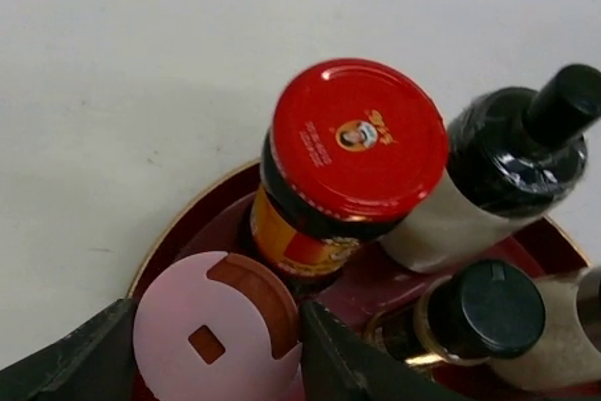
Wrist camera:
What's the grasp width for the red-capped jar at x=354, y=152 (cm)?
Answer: ~6.2 cm.
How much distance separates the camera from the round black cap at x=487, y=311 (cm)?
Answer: ~20.2 cm.
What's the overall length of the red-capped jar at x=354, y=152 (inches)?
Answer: ~4.0 in.
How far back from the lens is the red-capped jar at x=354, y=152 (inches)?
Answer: ~7.3 in.
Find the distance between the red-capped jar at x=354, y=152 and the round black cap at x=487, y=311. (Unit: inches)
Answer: ~3.3 in.
